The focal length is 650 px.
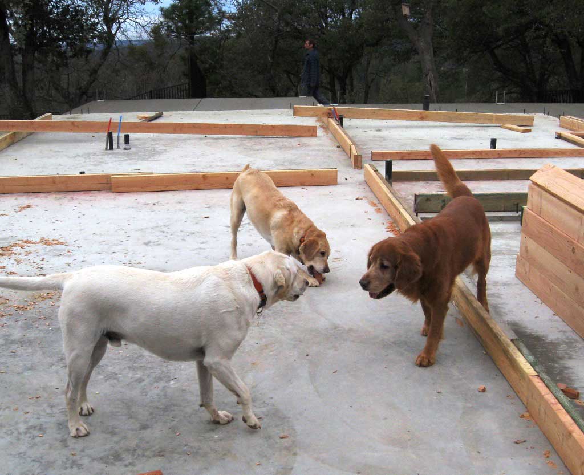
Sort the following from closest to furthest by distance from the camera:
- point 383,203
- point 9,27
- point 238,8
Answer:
point 383,203 < point 9,27 < point 238,8

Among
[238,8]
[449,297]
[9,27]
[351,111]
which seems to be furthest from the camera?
[238,8]

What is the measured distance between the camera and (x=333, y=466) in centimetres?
364

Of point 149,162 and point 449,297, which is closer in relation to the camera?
point 449,297

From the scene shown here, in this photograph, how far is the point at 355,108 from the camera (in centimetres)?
1764

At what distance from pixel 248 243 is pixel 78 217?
2.56 metres

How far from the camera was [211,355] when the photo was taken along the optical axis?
12.5 feet

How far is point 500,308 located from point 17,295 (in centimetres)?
445

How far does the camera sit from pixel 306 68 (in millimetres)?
19531

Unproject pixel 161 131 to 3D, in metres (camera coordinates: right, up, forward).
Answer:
(-2.92, 2.37, 14.52)

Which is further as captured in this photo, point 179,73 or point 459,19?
point 179,73

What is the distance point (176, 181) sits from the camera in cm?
1013

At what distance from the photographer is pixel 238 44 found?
115 feet

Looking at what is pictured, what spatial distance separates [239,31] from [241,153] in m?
24.0

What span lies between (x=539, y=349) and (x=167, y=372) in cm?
289

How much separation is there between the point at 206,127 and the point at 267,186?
817 centimetres

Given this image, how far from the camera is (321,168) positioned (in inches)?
461

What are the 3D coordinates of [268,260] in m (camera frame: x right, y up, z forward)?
(-0.14, -0.14, 4.06)

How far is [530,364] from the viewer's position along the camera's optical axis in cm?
428

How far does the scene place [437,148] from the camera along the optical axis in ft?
20.2

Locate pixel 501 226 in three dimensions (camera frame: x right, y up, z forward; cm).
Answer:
(273, 15, 846)

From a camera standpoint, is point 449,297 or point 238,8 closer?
point 449,297

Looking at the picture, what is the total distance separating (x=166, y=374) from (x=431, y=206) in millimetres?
5017
